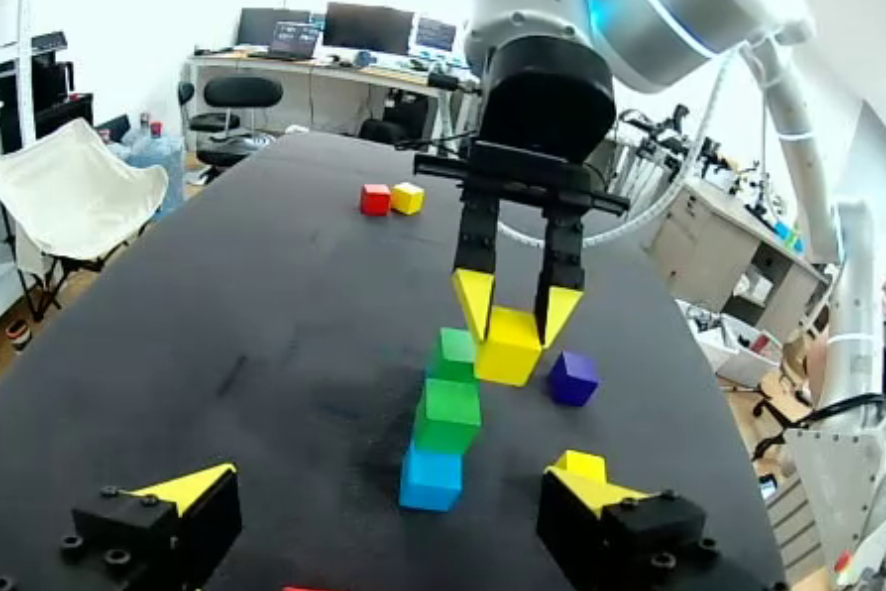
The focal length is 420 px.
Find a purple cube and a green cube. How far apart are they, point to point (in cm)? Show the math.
Purple cube: at (573, 375), depth ~ 30.5 cm
Green cube: at (450, 419), depth ~ 21.5 cm
Gap in the image plane ~ 11.4 cm
Depth gap = 30.5 - 21.5 = 9.0 cm
Straight-line distance = sqrt(gap in the image plane**2 + depth gap**2) = sqrt(11.4**2 + 9.0**2) = 14.5 cm
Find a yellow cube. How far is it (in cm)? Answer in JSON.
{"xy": [405, 197], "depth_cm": 52.7}
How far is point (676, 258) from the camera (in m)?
1.714
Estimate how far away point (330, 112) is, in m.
2.674
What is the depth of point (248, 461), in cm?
23.8
